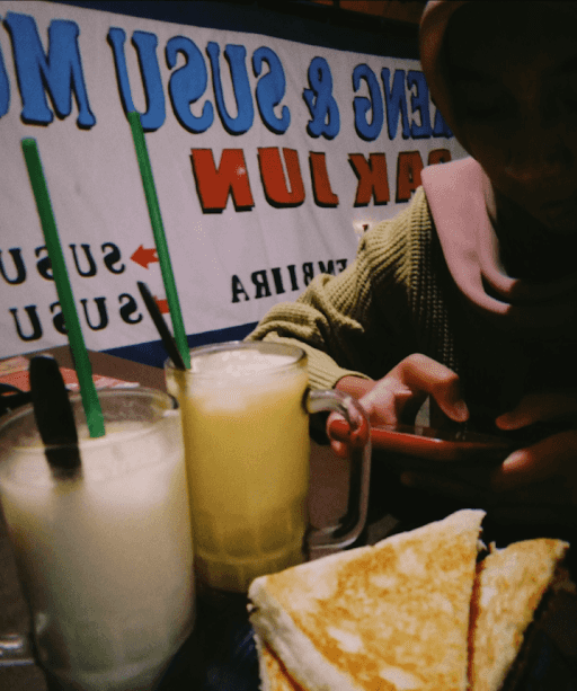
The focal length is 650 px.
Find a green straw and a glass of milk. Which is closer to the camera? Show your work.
Green straw: pixel (64, 290), depth ≈ 29.7 cm
Glass of milk: pixel (256, 459), depth ≈ 34.6 cm
Depths: 29.7 < 34.6
Closer to the camera: green straw
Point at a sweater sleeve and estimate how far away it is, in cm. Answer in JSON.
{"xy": [356, 308], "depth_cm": 66.9}
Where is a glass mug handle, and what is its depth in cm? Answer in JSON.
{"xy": [357, 472], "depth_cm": 36.6}
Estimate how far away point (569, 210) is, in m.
0.479
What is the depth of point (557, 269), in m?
0.553
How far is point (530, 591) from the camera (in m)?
0.321
